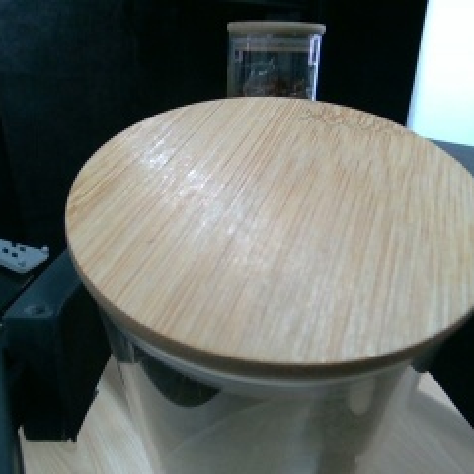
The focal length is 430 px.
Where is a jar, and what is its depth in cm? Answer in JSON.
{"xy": [275, 60], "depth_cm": 28.5}
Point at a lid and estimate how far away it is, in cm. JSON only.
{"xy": [285, 232], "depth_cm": 6.6}
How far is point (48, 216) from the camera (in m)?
1.234
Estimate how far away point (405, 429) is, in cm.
35.0
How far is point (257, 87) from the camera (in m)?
0.292
